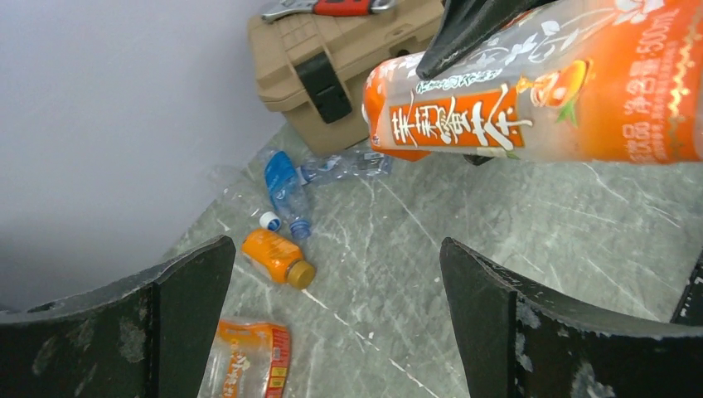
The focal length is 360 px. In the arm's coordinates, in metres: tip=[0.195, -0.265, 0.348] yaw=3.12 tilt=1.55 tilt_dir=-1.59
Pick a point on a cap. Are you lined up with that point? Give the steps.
Cap: pixel (301, 273)
Spot straight below the gripper: (447, 391)
Offset right in the image: about -0.178 m
Offset up in the image: about 0.157 m
Image right, in the arm's axes = (cos(yaw), sin(yaw)) = (cos(3.12), sin(3.12)) = (-1.000, 0.022)
Image up, in the arm's axes = (-sin(yaw), cos(yaw)) = (-0.022, -1.000)
Move = offset right * image right + offset up * image up = -0.178 * (-1.000, 0.022) + 0.157 * (-0.022, -1.000) = (0.175, -0.161) m
Goal = tip + move = (0.195, -0.265) + (0.175, -0.161) = (0.370, -0.426) m
Length of the move = sqrt(0.175^2 + (-0.161)^2) = 0.238 m
Lined up (within 0.02 m)? 0.238 >= 0.02, so no
